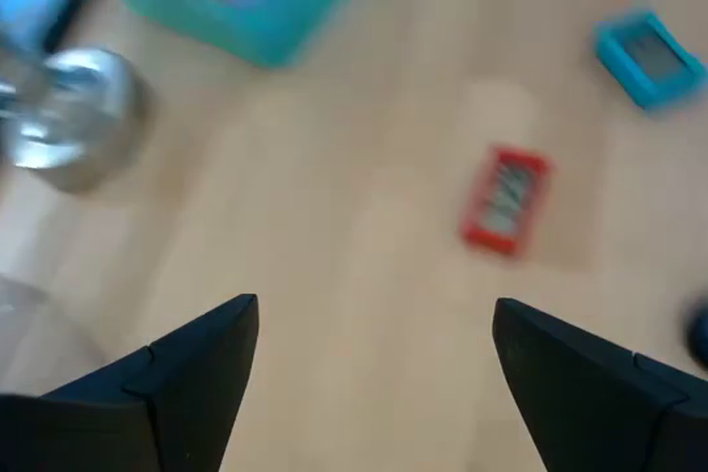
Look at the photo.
To move the teal timer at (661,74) onto the spot of the red clock by the shortest path, which way does it go in the image, right or left? Answer: Left
Once the picture is rotated 180 degrees, which would have the larger top-origin y pixel value, the red clock or the teal timer? Answer: The teal timer
To nest the teal timer onto the red clock, which horizontal direction must the teal timer move as the camera sees it: left or right? Answer: Left
